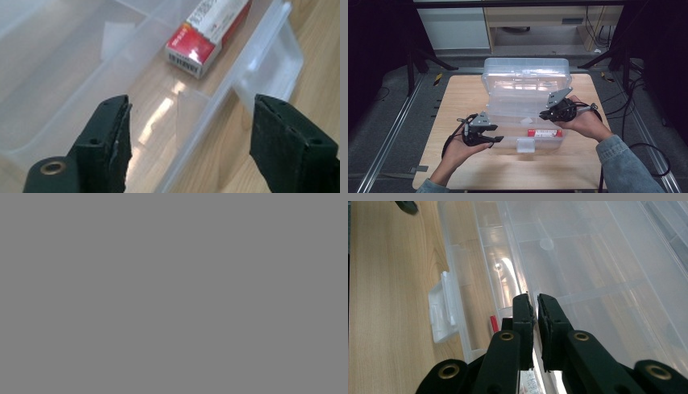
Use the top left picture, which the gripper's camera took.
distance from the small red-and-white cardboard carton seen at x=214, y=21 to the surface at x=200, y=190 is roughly 15.7 centimetres
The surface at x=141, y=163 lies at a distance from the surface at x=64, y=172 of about 16.9 centimetres.
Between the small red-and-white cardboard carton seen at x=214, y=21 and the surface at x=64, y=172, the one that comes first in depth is the surface at x=64, y=172.
